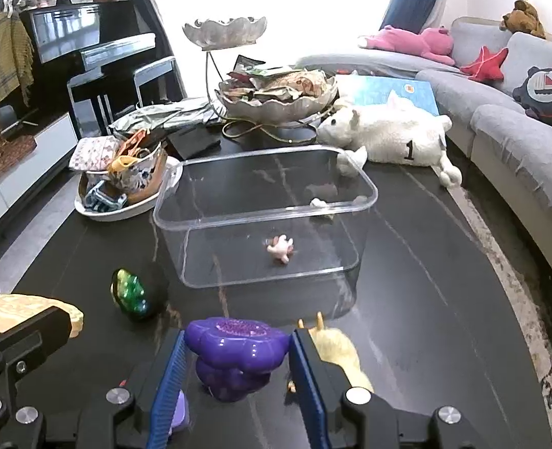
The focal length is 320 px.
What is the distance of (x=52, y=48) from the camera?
1.325 metres

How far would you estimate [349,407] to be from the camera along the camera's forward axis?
2.79 inches

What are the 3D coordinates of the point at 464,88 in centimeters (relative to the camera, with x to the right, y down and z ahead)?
(93.0, -67.2, 122.5)

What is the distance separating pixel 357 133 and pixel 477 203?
94.7cm

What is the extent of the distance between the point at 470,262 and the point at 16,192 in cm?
162.3

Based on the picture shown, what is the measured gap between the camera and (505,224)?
1.046 metres

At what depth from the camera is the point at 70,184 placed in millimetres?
1519

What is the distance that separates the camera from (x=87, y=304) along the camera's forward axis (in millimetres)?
328

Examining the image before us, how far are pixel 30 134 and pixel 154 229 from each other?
140.9 centimetres

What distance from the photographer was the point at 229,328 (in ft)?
0.357

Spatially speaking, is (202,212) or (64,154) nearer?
(202,212)

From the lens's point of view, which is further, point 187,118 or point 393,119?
point 187,118

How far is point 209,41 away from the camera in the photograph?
0.575m

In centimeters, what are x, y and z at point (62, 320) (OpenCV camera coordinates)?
(-9.0, 4.0, 10.6)

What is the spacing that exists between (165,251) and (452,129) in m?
1.458

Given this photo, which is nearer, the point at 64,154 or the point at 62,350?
the point at 62,350

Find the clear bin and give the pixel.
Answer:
[267, 272]

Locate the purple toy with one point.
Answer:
[234, 354]

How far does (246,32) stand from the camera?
0.569 meters
